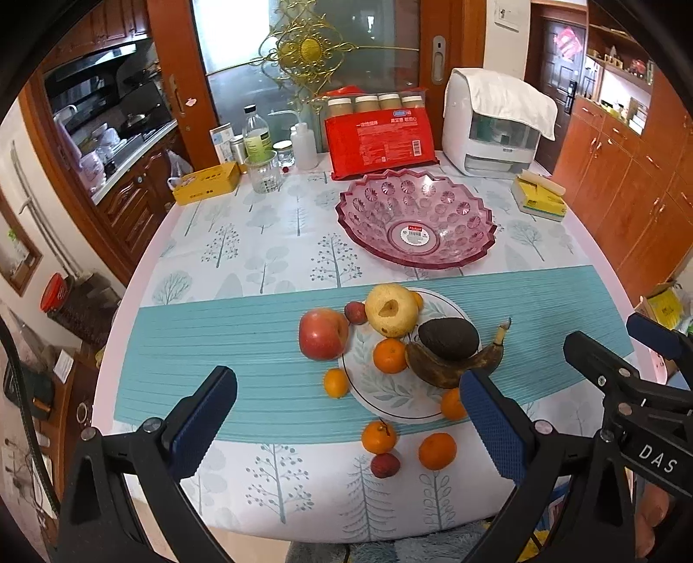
Operator: Determine whether the tree-print tablecloth at pixel (269, 243) is positioned at a distance of less than 30 centimetres from the camera.
Robot: No.
Operator: Tell me if the little dark red fruit at pixel (384, 466) is nearer to the camera than 10 centimetres.
Robot: No.
Operator: In this picture, how far from the camera is pixel (310, 374)? In cm, please.
Robot: ~33.9 centimetres.
Operator: Pixel (196, 215) — depth? In cm, please.
Robot: ~57.9 centimetres.
Operator: Give me the range from the camera to pixel (440, 348). In cm, please.
Robot: ~31.4 centimetres.
Operator: Please tell me the depth of pixel (224, 159) as seen from the camera. In cm, please.
Robot: ~65.9 centimetres.
